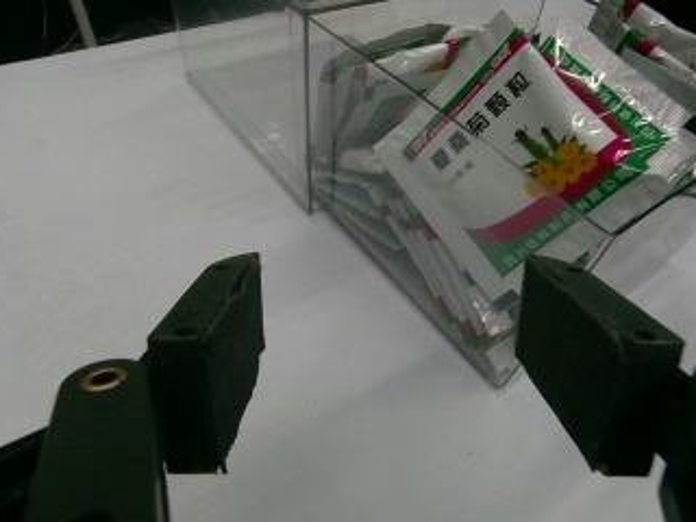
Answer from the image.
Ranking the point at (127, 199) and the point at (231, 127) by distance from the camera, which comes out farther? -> The point at (231, 127)
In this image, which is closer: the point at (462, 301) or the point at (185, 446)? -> The point at (185, 446)
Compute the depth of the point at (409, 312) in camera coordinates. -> 224mm
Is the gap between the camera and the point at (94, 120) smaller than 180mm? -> No
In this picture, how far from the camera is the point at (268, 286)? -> 232mm
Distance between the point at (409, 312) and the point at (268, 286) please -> 70mm
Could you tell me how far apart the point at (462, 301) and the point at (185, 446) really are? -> 142mm
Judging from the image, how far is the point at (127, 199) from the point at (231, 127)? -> 86mm
